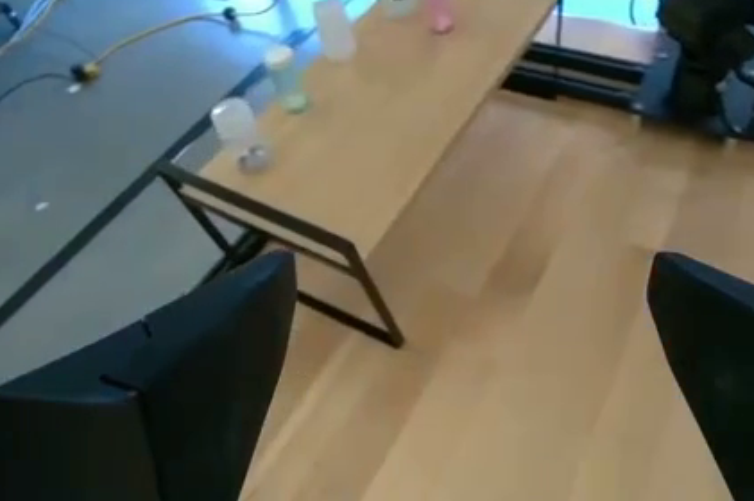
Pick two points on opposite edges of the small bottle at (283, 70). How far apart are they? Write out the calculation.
True size ~ 6.6 cm
Edges: (274, 45), (299, 111)
Size in pixels = sqrt((299 - 274)**2 + (111 - 45)**2) = 71 px
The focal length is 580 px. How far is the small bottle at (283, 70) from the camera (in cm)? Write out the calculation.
Depth = focal length * true size / size in pixels = 580 * 6.6 / 71 = 53.9 cm
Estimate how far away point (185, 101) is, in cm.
233.4
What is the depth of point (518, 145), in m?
0.696
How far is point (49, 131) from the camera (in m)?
2.318
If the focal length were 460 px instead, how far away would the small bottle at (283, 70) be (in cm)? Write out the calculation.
Depth = focal length * true size / size in pixels = 460 * 6.6 / 71 = 42.8 cm
